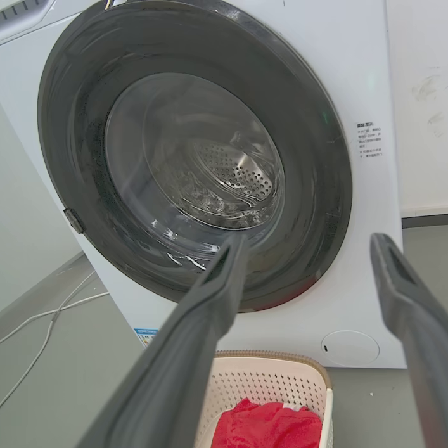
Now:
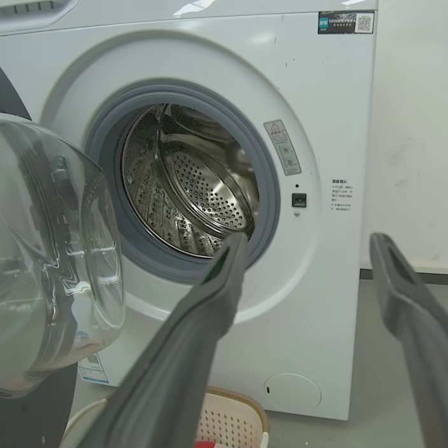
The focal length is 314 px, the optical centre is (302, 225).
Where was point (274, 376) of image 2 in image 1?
[330, 334]
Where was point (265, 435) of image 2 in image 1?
[329, 391]
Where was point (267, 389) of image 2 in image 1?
[325, 347]
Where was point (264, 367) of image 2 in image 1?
[318, 328]
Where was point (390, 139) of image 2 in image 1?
[414, 73]
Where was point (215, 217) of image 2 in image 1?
[245, 190]
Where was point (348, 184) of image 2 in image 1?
[375, 126]
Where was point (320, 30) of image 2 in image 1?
out of view
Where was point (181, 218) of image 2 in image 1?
[213, 196]
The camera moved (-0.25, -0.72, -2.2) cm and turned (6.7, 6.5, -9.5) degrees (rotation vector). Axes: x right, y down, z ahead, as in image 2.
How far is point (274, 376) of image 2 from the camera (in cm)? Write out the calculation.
In image 1: (330, 334)
Lens distortion: small
With the camera's turn undone = (330, 334) rotated by (-6.7, -6.5, 9.5) degrees = (273, 377)
Disparity in x = 273 - 274 = -1 px, too small to triangulate
Depth by eye ~ 60.8 cm
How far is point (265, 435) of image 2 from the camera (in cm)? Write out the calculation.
In image 1: (329, 391)
Lens distortion: small
With the camera's turn undone = (329, 391) rotated by (-6.7, -6.5, 9.5) degrees = (261, 441)
Disparity in y = 441 - 435 = 6 px, too small to triangulate
Depth by eye ~ 47.2 cm
